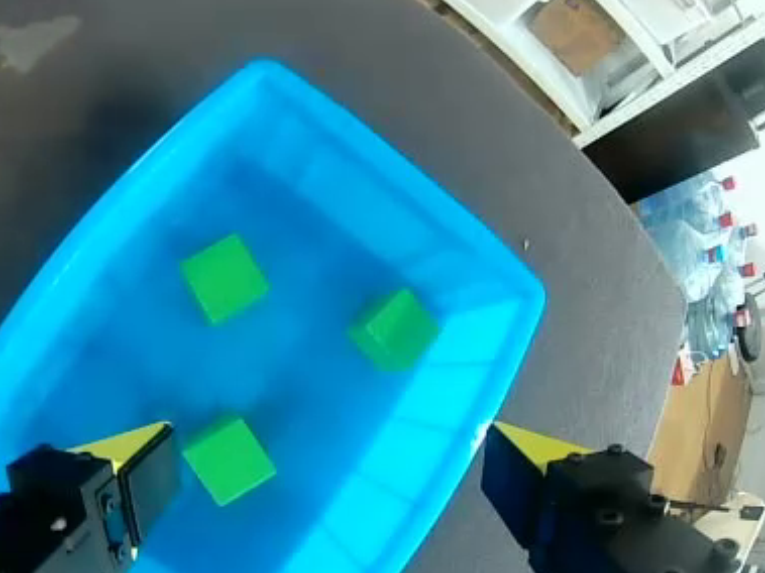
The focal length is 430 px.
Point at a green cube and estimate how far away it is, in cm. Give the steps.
Pixel: (223, 275)
Edge pixels: (207, 249), (241, 309)
Span in the image = sqrt((241 - 207)**2 + (309 - 249)**2) = 69 px
Actual span ~ 2.9 cm
Depth = focal length * actual span / span in the image = 430 * 2.9 / 69 = 18.1 cm
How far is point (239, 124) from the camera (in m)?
0.183
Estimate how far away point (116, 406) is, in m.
0.174
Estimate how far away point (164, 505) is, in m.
0.091
